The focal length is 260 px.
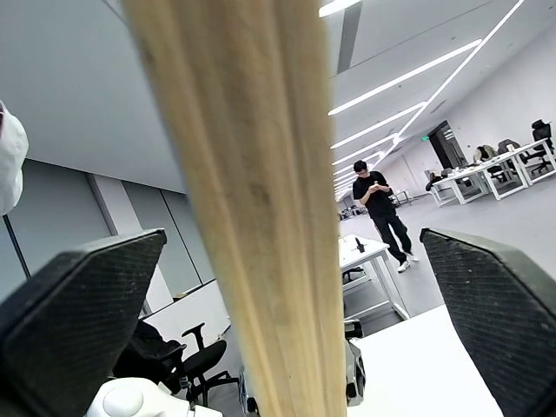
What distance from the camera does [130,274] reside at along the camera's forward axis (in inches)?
3.06

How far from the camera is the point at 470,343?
2.98 inches

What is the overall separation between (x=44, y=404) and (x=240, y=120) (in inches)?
2.48

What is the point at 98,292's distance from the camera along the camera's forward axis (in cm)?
6.2

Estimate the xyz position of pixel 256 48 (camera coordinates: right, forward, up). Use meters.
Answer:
(-0.005, 0.043, 0.028)

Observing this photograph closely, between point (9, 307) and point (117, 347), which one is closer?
point (9, 307)

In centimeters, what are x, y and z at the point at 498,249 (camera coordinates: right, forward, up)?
(5.2, 6.5, -0.7)

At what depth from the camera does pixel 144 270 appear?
0.279 ft

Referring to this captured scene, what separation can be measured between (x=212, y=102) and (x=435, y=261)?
88mm

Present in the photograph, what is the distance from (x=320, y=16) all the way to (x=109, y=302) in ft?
0.25

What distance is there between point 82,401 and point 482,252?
0.325 ft

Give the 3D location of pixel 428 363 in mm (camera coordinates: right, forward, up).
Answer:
(312, 581, -310)

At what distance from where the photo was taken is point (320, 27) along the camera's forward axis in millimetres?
45

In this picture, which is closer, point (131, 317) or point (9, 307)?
point (9, 307)

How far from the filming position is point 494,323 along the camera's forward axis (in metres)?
0.06

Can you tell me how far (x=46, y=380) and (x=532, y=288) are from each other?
96 mm

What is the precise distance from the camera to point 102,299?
0.06 m

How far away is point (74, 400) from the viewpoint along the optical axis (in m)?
0.05

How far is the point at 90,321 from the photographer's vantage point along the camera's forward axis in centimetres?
5.9

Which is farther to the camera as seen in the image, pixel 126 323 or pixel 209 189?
pixel 126 323
